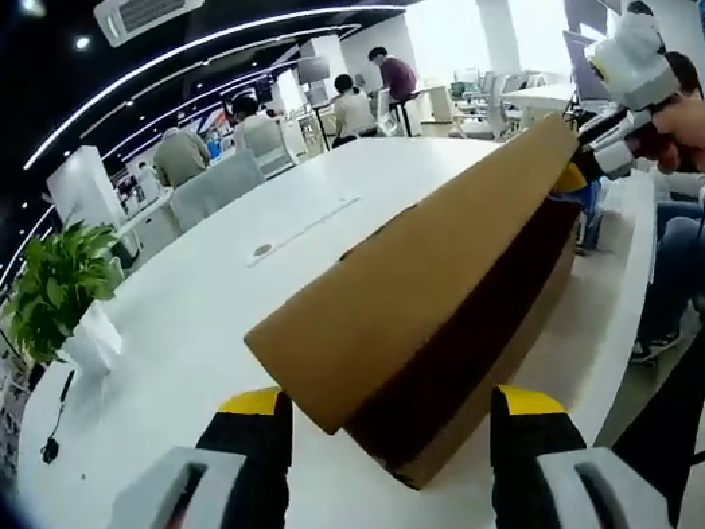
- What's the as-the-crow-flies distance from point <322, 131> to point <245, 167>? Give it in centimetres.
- about 270.2 centimetres
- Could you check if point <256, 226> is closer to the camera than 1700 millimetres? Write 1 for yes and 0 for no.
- 1
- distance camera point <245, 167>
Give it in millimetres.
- about 1235 millimetres
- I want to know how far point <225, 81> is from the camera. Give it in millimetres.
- about 4905 millimetres
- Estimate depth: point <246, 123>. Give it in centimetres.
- about 220.9 centimetres
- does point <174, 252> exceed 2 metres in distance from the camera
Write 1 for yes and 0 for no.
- 0
